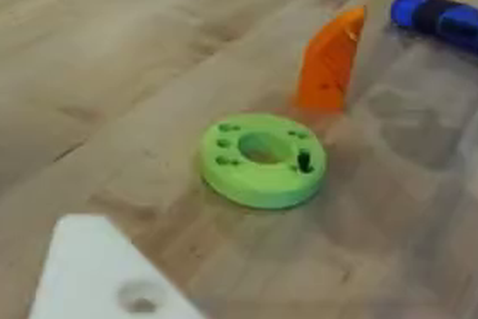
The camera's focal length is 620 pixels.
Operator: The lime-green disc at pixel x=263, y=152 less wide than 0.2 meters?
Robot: yes
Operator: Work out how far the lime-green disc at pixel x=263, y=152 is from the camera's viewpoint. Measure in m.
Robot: 0.458
